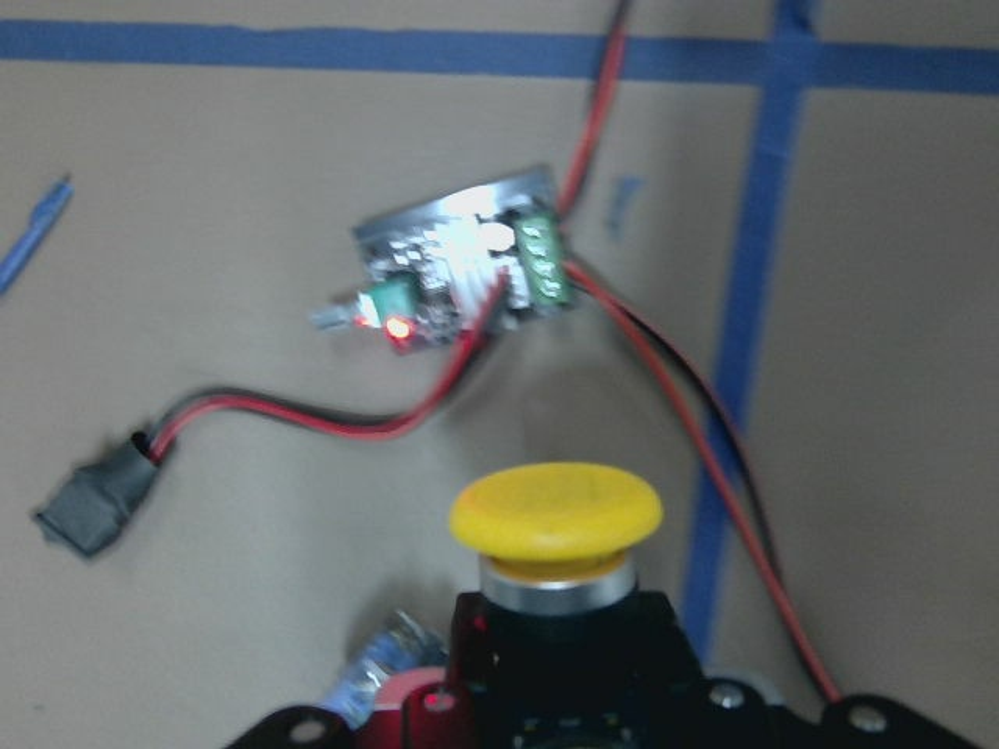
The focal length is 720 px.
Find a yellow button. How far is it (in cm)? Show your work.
Location: (547, 511)
Edge pixels: (451, 512), (661, 512)
Size in the image = 661 - 451 = 210 px
Physical size: about 4.2 cm
Distance from the camera = focal length * physical size / size in the image = 720 * 4.2 / 210 = 14.4 cm
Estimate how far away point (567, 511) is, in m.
0.14
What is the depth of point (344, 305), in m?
0.19
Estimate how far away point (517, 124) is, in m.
0.18
